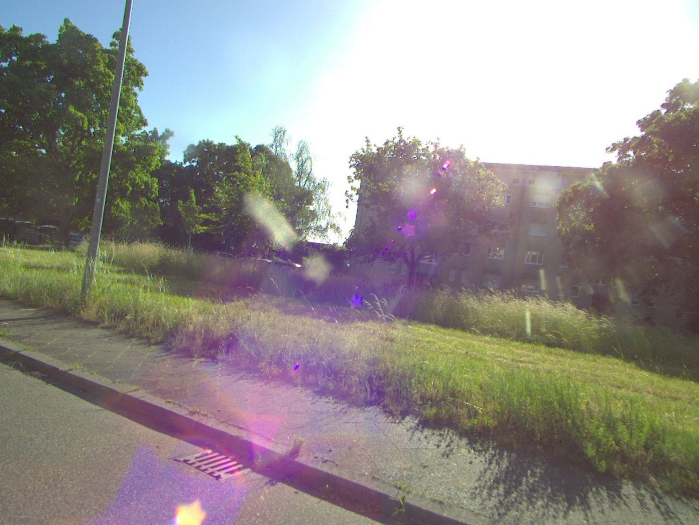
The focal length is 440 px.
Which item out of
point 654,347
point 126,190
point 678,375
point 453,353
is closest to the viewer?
point 453,353

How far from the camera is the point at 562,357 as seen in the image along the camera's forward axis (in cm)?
970

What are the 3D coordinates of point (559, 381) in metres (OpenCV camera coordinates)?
(3.34, 1.82, 6.78)

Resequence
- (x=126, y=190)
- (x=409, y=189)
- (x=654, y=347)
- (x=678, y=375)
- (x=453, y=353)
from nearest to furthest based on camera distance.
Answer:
(x=453, y=353) < (x=678, y=375) < (x=654, y=347) < (x=126, y=190) < (x=409, y=189)

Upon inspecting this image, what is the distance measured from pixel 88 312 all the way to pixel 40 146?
24.3m

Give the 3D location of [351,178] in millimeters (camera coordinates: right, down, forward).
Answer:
(168, -5935, 32494)

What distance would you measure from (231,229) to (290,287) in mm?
8182

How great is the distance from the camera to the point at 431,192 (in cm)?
3045

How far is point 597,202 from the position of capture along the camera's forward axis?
2106cm

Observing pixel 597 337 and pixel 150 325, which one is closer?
pixel 150 325

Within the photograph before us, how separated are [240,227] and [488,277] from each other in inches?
1125

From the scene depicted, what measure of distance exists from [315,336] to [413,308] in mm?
7197

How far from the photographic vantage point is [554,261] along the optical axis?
4096 cm

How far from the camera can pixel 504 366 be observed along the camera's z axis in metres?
7.60

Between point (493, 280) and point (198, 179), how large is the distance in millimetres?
44053

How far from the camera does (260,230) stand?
22.8 metres

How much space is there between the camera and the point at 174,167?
52.5 metres

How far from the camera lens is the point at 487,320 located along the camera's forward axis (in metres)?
12.5

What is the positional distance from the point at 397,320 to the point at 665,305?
37016mm

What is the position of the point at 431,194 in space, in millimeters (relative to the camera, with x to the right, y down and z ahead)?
(5676, -4495, 30169)

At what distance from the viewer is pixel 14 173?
73.7ft

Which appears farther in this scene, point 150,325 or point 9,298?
point 9,298

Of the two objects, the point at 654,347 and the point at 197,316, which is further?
the point at 654,347
